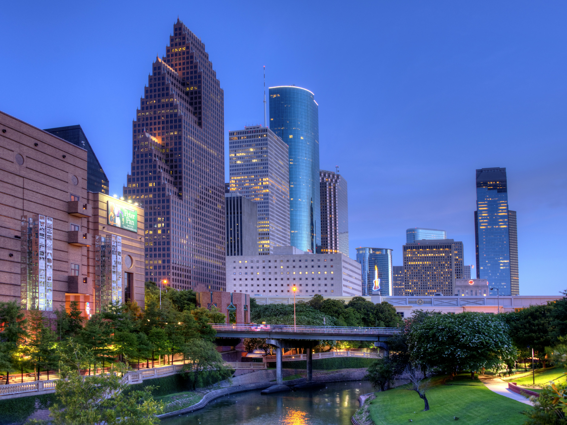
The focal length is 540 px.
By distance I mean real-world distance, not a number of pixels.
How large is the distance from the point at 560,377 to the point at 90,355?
150ft

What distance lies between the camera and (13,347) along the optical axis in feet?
197

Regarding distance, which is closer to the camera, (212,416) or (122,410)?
(122,410)

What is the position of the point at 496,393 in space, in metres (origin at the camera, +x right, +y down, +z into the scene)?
(22.63, 19.18, 57.71)

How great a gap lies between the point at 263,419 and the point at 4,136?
5464 centimetres

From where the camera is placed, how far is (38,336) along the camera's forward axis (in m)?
63.0

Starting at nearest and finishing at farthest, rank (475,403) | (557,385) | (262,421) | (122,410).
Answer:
(557,385) → (122,410) → (475,403) → (262,421)

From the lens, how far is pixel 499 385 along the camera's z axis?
6548cm

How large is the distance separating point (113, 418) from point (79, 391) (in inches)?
149

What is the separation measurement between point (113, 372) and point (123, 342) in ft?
131

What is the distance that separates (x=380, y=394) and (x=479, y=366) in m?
15.4

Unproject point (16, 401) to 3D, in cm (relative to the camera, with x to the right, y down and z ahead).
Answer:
(-2694, 1905, 5458)

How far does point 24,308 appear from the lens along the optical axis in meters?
77.7

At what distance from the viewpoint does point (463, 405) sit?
55367 mm

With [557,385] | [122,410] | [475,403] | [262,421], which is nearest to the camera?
[557,385]

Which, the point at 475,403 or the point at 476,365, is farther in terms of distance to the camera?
the point at 476,365

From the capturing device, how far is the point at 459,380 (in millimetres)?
71712

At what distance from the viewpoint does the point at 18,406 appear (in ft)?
179

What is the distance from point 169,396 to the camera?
75.9 meters

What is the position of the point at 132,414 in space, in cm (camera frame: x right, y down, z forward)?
(-966, 1292, 3456)

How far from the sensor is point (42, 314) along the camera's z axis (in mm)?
78529

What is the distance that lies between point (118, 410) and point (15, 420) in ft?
71.8

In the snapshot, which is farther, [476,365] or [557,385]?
[476,365]
